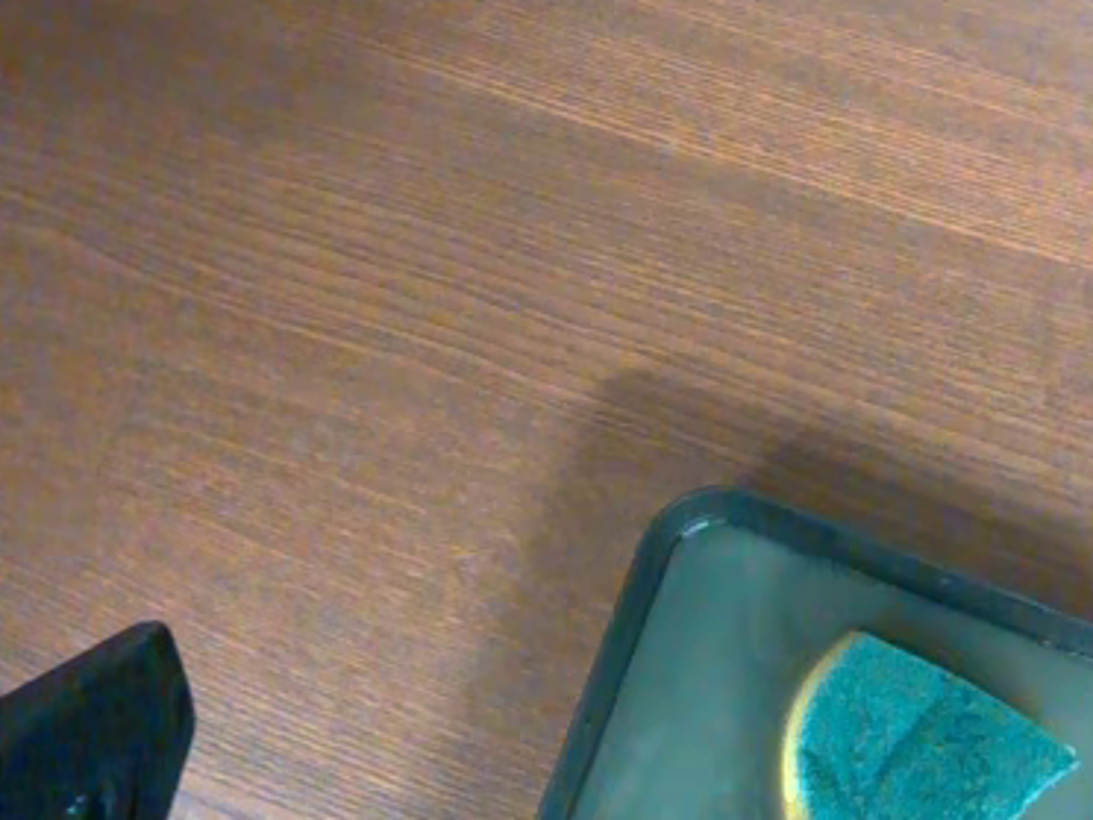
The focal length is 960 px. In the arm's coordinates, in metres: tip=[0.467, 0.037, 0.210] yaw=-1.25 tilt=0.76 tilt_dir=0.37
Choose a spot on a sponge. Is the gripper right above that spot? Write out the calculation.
Sponge: at (918, 762)
Where the gripper would land: (689, 645)
Offset right in the image ≈ 0.065 m
Offset up in the image ≈ -0.031 m
Image right, in the arm's axes = (cos(yaw), sin(yaw)) = (cos(-1.25), sin(-1.25)) = (0.315, -0.949)
Image up, in the arm's axes = (-sin(yaw), cos(yaw)) = (0.949, 0.315)
Move = offset right × image right + offset up × image up = 0.065 × (0.315, -0.949) + (-0.031) × (0.949, 0.315) = (-0.009, -0.071) m
Goal = tip + move = (0.467, 0.037) + (-0.009, -0.071) = (0.458, -0.034) m
Length of the move = √((-0.009)² + (-0.071)²) = 0.072 m
Lined up (within 0.02 m)? 0.072 ≥ 0.02, so no
